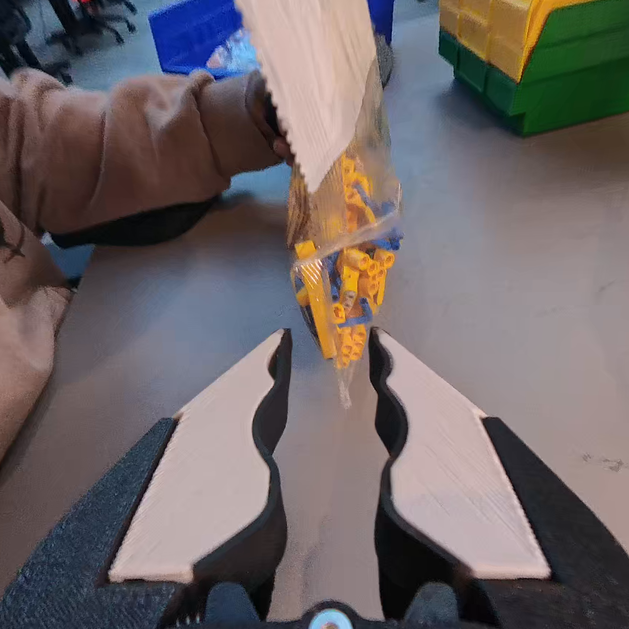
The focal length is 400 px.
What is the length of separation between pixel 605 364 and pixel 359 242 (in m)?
0.167

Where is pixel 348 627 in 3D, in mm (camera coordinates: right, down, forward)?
(4, 41, 47)

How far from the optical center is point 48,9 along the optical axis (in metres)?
5.025

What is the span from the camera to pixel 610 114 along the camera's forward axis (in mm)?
413

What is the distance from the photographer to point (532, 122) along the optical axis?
16.01 inches

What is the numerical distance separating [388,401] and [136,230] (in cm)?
37.0

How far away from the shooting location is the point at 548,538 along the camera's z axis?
60 millimetres

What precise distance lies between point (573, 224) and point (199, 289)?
30.3 centimetres

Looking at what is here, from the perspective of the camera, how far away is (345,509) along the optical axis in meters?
0.194

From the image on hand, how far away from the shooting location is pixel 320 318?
0.192 m

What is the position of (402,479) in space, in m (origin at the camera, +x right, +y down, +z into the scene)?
(0.017, 0.032, 0.074)

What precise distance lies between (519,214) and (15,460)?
40.9 cm

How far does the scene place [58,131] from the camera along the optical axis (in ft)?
1.276

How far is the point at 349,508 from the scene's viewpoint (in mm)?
194

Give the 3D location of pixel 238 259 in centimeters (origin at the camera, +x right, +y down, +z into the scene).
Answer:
(-6.4, -4.5, 36.6)

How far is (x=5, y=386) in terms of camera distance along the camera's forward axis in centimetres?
27.1
